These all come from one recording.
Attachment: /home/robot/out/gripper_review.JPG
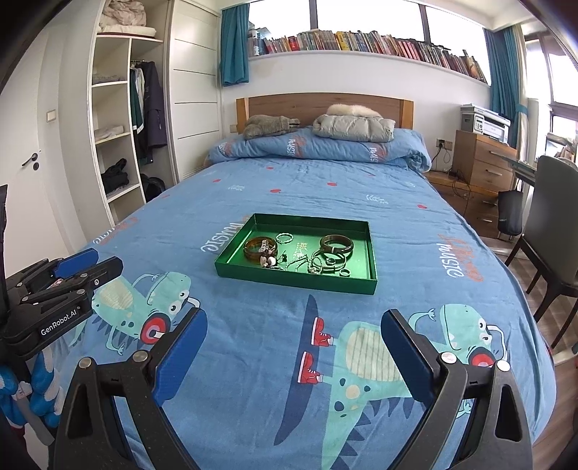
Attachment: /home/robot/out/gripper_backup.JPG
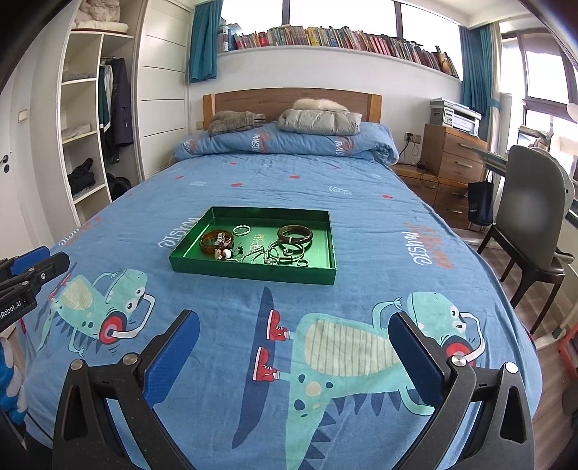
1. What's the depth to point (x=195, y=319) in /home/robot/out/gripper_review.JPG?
9.4 cm
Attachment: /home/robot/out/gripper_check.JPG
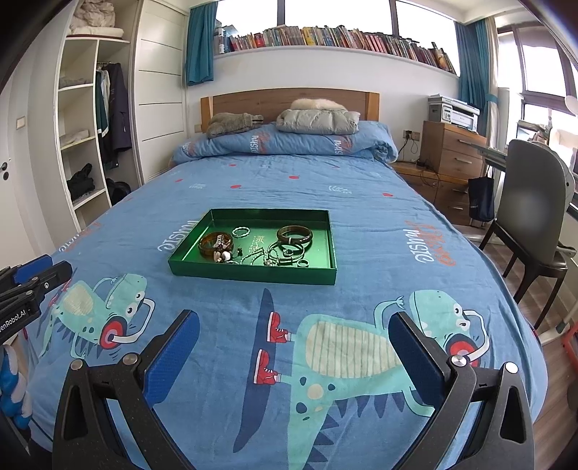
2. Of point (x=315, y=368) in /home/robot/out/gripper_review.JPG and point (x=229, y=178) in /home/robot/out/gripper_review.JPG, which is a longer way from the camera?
point (x=229, y=178) in /home/robot/out/gripper_review.JPG
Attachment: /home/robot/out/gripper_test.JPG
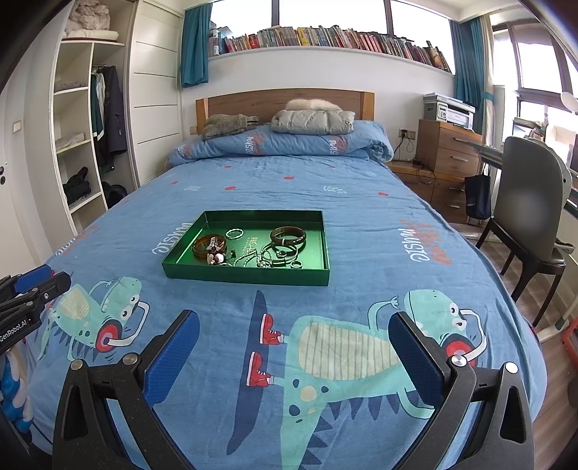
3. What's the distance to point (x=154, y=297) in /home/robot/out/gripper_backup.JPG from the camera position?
32.6 cm
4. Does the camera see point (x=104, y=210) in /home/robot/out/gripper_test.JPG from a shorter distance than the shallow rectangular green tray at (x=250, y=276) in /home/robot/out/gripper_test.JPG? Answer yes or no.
no
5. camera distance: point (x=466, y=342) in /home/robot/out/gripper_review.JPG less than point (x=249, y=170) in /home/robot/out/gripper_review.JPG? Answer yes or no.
yes
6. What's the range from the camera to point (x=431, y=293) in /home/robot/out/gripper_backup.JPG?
33.5 cm
